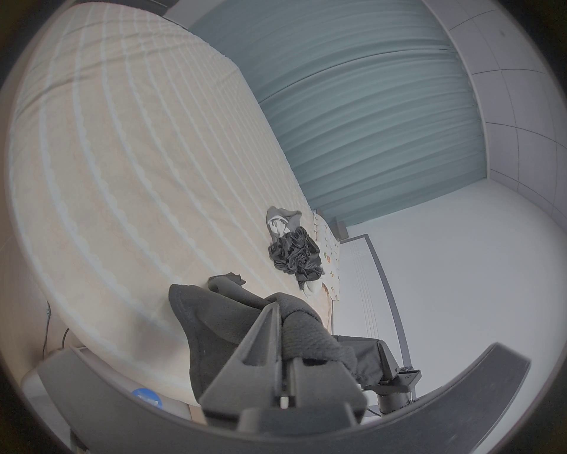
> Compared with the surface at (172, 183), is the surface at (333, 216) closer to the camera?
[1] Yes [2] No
2
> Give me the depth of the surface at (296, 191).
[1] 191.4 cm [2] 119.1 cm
2
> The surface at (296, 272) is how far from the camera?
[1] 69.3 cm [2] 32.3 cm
1
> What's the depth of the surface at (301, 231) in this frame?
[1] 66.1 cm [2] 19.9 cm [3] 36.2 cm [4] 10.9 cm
1
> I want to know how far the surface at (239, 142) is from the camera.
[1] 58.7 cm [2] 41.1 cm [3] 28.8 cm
1
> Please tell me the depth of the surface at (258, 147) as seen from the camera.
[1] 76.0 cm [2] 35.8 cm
1
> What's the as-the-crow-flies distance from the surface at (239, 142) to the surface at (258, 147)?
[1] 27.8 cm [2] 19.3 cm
2
